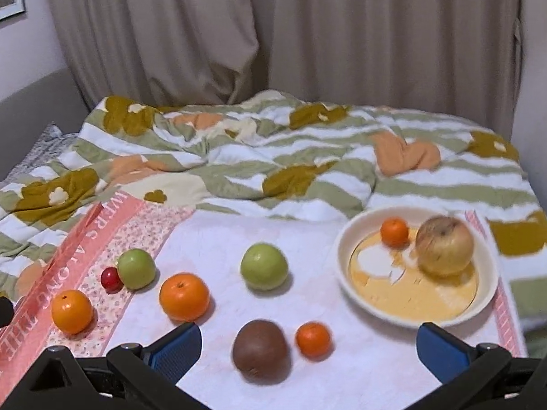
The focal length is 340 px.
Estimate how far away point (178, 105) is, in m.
1.43
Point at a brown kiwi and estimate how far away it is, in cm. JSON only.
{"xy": [260, 350], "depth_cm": 30.3}
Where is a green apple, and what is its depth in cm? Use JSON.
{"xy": [262, 268], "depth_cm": 37.9}
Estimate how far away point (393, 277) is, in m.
0.40
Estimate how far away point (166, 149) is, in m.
1.05
